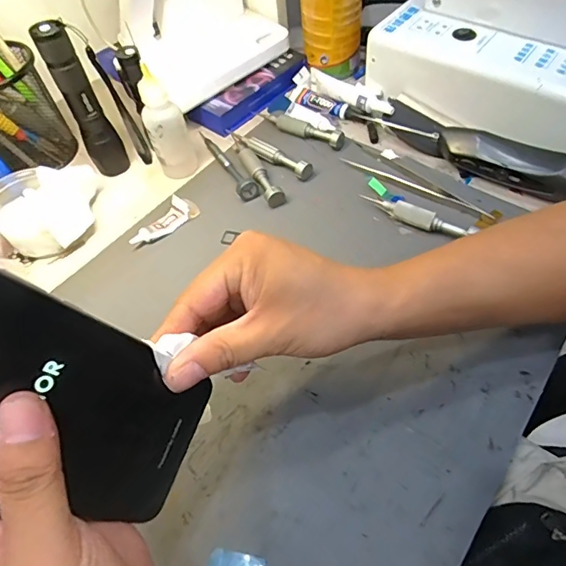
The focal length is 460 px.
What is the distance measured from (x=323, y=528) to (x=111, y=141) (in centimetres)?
38.9

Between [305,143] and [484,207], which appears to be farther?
[305,143]

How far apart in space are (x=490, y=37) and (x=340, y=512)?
0.442m

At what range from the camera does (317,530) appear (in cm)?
26.1

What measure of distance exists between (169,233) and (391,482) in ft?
0.878

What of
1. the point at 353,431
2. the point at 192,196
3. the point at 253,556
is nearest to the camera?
the point at 253,556

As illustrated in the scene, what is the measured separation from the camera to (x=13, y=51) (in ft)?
1.520

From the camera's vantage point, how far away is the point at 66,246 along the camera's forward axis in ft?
1.336

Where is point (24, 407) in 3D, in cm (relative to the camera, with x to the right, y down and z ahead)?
(-8.7, 4.2, 16.3)

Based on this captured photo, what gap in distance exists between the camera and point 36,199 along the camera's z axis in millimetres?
410

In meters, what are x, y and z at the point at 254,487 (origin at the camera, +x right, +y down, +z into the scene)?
(-0.017, 0.124, 0.279)

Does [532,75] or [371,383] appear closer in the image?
[371,383]

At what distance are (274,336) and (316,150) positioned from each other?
29.3cm

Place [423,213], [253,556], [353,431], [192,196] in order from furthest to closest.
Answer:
1. [192,196]
2. [423,213]
3. [353,431]
4. [253,556]

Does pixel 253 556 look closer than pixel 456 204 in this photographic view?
Yes

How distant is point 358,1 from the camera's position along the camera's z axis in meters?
0.480

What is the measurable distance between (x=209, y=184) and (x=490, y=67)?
0.912ft

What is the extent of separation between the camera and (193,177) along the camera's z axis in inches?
18.01

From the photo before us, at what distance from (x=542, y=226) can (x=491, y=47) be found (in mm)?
263

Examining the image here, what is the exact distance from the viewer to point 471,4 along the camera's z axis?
1.506ft

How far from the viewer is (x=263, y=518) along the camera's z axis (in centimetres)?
26.8

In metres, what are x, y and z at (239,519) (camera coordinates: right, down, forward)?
(-0.025, 0.138, 0.269)

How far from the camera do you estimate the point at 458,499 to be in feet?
0.857
